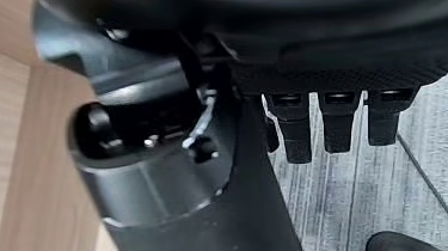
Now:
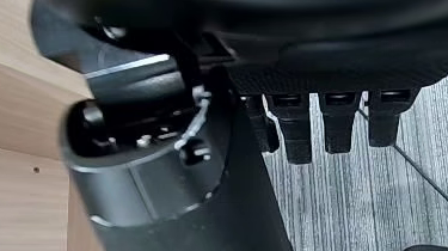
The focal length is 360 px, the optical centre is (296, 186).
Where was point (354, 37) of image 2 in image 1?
on the gripper
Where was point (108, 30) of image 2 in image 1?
on the gripper
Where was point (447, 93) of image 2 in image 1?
out of view
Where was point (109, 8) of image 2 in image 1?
on the gripper
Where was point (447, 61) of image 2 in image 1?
on the gripper
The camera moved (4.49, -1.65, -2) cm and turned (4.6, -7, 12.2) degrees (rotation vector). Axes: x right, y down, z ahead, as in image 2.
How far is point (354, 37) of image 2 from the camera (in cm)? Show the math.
Same point in image 1: it moves with the camera, so can't triangulate
Depth by eye ≈ 5.6 cm
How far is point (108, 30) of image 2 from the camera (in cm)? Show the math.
Same point in image 1: it moves with the camera, so can't triangulate
Depth by eye ≈ 5.8 cm
